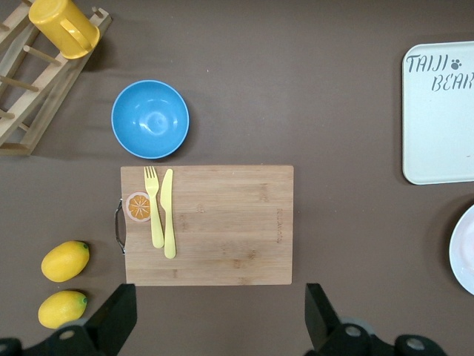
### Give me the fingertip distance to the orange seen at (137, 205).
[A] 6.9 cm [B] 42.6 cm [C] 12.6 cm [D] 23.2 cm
B

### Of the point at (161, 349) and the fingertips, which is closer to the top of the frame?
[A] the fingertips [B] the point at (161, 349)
A

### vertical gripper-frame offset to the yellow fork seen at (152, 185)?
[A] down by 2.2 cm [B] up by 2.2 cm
B

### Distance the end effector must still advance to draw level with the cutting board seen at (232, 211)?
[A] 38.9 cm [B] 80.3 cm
A

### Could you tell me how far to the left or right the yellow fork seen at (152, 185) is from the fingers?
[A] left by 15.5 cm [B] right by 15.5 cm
A

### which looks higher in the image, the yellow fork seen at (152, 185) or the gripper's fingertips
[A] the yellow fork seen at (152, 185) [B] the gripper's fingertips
A

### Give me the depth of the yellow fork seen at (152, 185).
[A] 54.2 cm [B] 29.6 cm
A

